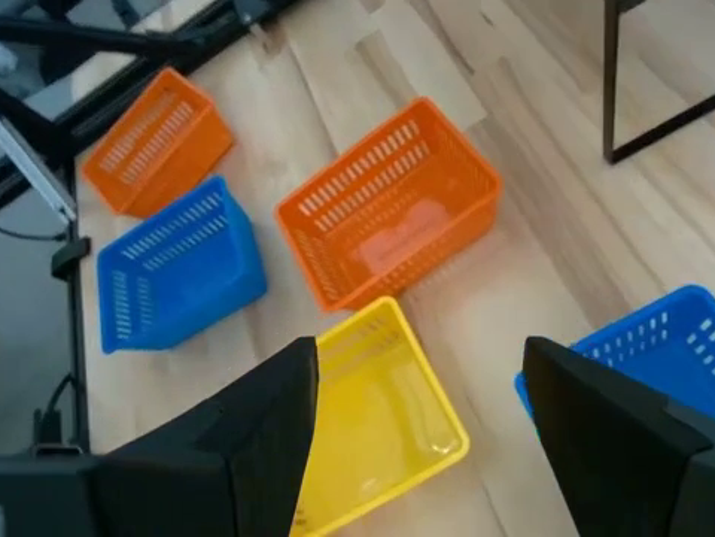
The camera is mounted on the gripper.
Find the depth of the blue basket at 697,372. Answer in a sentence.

It's roughly 27.9 cm from the lens.

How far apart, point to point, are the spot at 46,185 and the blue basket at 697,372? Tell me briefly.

About 70.3 cm, straight-line.

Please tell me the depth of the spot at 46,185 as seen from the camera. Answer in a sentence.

Its depth is about 62.0 cm.

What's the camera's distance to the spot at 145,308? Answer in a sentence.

It's 48.3 cm away.

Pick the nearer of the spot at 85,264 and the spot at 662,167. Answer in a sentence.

The spot at 662,167 is in front.

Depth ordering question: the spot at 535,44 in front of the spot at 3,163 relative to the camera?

Yes.

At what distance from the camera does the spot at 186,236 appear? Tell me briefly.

48.7 cm.

